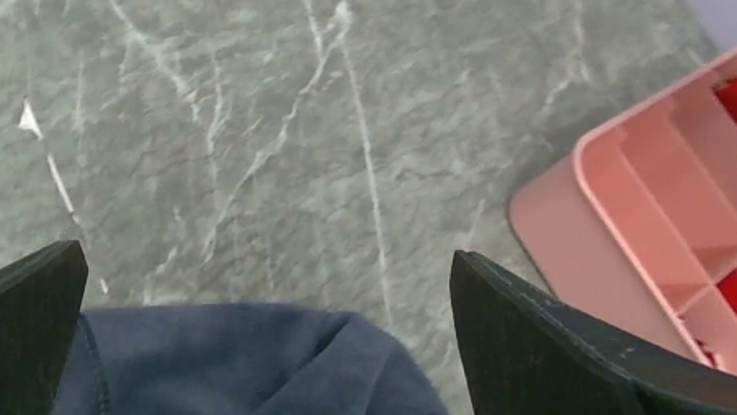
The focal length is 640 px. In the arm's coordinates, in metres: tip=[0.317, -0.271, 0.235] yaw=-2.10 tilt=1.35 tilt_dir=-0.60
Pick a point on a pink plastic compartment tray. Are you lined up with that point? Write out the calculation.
Pink plastic compartment tray: pixel (656, 245)
Going straight down, the gripper lands at: (150, 388)
Error right in the picture: about 0.306 m
Error up in the picture: about 0.103 m
Picture right, in the arm's axes = (cos(yaw), sin(yaw)) = (cos(-2.10), sin(-2.10)) = (-0.505, -0.863)
Picture up, in the arm's axes = (-sin(yaw), cos(yaw)) = (0.863, -0.505)
Move = error right * picture right + error up * picture up = 0.306 * (-0.505, -0.863) + 0.103 * (0.863, -0.505) = (-0.066, -0.316) m
New position = tip + move = (0.317, -0.271) + (-0.066, -0.316) = (0.251, -0.587) m
Length of the move = sqrt((-0.066)^2 + (-0.316)^2) = 0.323 m
Lined up (within 0.02 m)? 0.323 >= 0.02, so no
